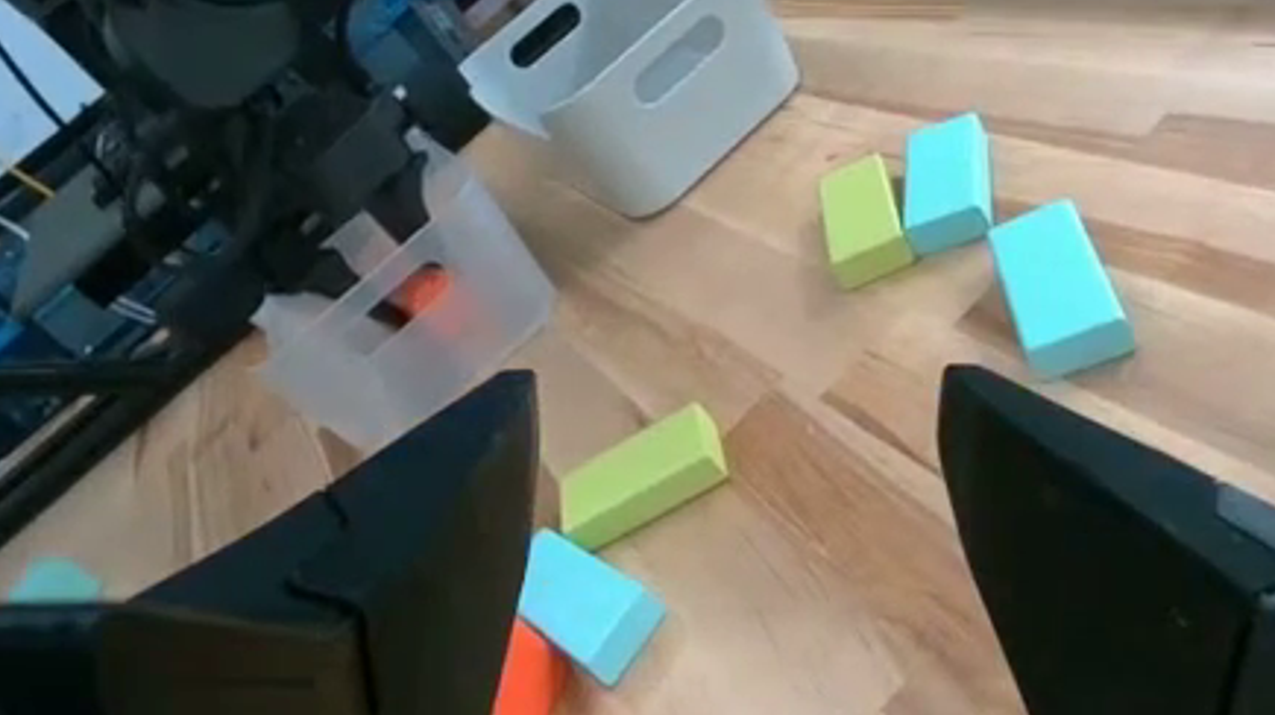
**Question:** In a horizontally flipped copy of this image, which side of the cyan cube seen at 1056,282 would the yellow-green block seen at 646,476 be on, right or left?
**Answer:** Right

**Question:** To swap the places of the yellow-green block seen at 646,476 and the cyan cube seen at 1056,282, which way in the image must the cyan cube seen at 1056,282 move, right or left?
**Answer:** Left

